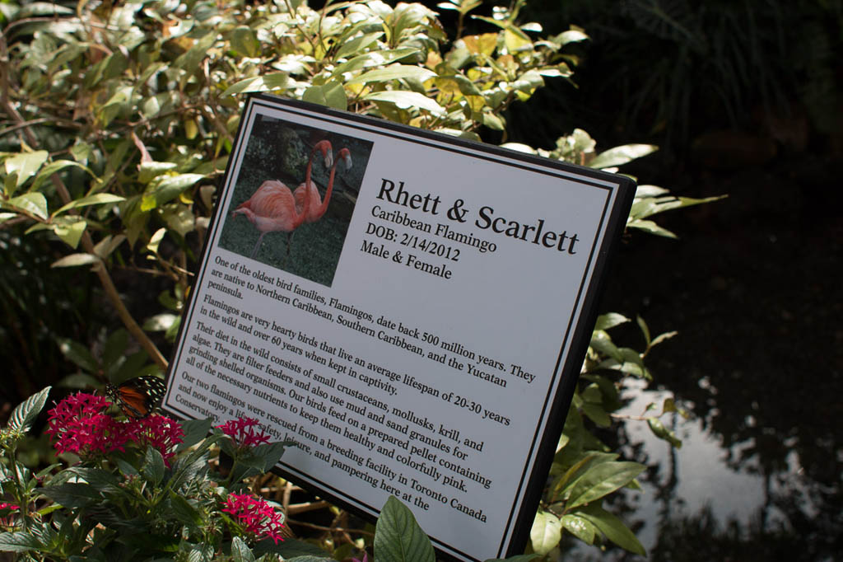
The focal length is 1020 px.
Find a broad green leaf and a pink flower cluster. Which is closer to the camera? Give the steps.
Broad green leaf: at (393, 74), depth ≈ 87.8 cm
Pink flower cluster: at (104, 429), depth ≈ 75.0 cm
Compare the depths: 75.0 < 87.8
Closer to the camera: pink flower cluster
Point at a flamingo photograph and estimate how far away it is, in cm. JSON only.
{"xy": [295, 197], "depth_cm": 88.2}
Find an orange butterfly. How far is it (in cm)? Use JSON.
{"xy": [137, 395], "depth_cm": 79.5}
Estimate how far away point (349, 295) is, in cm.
84.6
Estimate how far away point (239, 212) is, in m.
0.909
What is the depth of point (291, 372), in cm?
86.5
